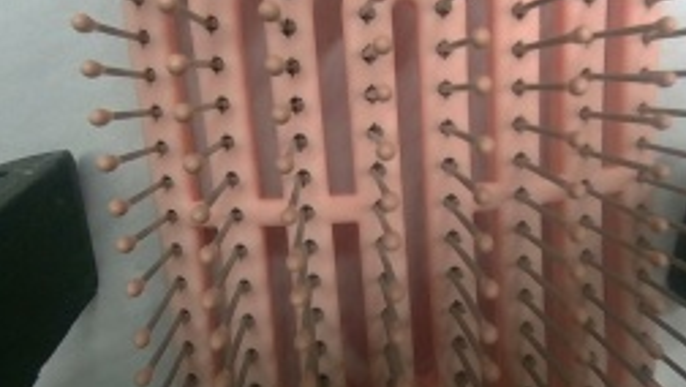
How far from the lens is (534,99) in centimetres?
7.6

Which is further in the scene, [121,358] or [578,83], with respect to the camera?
[121,358]

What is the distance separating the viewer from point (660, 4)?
8.2 cm

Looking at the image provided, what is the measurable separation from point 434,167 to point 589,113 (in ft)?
0.07

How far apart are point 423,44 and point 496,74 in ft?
0.03

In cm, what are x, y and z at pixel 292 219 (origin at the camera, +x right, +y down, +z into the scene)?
(-0.6, 0.3, 7.4)

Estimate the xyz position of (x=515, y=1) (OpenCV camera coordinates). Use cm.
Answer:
(2.1, -2.4, 7.3)

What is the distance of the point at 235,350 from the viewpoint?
7.8 centimetres

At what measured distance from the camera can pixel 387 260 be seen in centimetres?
7.5

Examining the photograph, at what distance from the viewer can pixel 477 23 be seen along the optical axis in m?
0.07

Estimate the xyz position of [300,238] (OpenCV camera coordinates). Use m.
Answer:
(-0.005, 0.006, 0.075)

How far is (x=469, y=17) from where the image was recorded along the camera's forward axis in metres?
0.07

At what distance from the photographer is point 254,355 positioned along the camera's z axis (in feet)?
0.26

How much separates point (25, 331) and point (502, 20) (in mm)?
67

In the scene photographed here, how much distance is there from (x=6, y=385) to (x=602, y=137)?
77 millimetres

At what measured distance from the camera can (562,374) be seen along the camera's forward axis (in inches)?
3.16

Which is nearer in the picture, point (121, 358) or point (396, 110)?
point (396, 110)

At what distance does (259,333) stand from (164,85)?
0.03m

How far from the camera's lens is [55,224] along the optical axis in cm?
7.3
